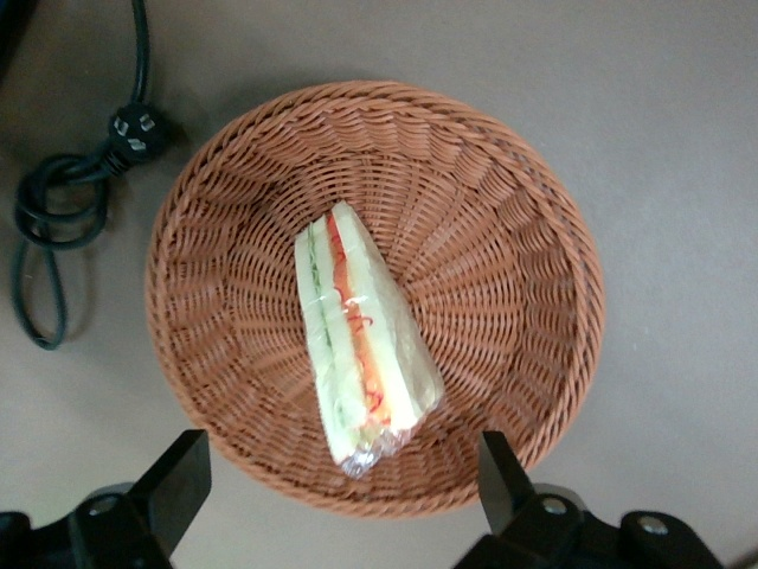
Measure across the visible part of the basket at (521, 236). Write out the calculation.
Real span ≈ 28.6 cm
Edge pixels: (186, 410), (562, 186)
Span in pixels = sqrt((562 - 186)^2 + (410 - 186)^2) = 438 px
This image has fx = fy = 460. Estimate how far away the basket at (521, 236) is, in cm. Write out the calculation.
Depth = focal length * real span / span in pixels = 460 * 28.6 / 438 = 30.0 cm
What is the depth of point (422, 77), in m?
0.295
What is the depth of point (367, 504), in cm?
33.0
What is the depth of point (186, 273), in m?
0.313
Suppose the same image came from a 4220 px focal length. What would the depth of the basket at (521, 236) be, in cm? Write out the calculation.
Depth = focal length * real span / span in pixels = 4220 * 28.6 / 438 = 275.6 cm
